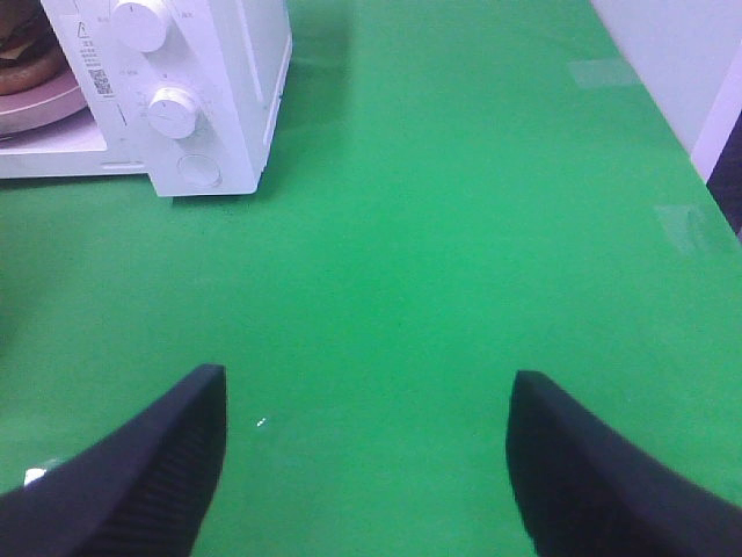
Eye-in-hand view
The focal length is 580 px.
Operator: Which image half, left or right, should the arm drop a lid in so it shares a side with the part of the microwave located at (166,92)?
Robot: Left
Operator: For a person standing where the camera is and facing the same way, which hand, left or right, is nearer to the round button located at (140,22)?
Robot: Left
